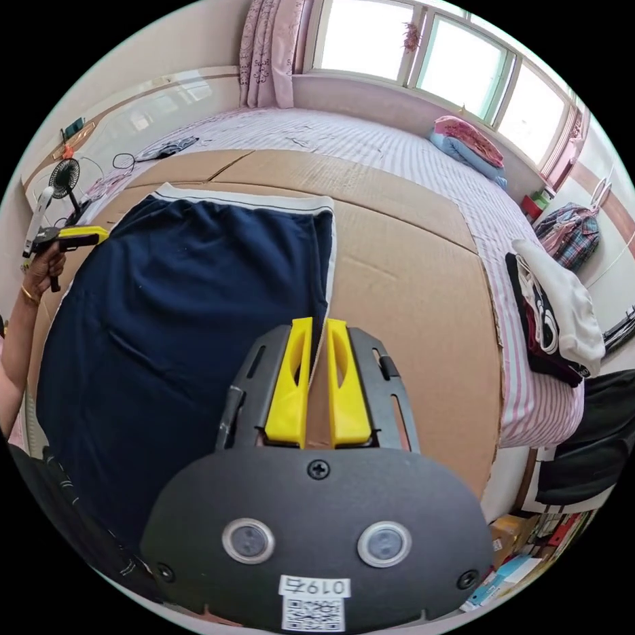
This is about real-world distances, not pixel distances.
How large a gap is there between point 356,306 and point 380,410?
172mm

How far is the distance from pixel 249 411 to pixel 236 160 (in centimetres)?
64.0

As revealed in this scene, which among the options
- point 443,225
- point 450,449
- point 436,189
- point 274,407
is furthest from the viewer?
point 436,189

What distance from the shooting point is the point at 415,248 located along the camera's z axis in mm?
292

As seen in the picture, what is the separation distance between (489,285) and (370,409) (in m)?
0.396

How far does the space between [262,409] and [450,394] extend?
22.6cm

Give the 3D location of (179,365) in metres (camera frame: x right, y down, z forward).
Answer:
(-0.149, 0.051, 0.171)

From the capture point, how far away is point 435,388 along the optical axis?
0.619 ft

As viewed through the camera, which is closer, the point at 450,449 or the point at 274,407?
the point at 274,407

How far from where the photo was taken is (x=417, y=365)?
201 millimetres

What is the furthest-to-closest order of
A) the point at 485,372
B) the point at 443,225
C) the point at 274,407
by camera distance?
the point at 443,225, the point at 485,372, the point at 274,407

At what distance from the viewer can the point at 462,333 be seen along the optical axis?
225 mm

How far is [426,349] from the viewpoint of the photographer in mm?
210

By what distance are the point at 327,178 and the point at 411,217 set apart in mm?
210

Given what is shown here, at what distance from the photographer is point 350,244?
27.6 cm

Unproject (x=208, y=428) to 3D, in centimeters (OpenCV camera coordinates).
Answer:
(-10.6, 10.6, 14.8)

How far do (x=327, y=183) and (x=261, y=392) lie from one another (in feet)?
1.451

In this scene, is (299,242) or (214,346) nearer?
(214,346)

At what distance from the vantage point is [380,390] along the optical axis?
7.2cm

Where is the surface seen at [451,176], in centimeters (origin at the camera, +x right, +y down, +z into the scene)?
(63.5, -68.0, 62.6)

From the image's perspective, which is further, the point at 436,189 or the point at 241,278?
the point at 436,189

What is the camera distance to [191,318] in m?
0.195

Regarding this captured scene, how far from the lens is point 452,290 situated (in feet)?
0.851
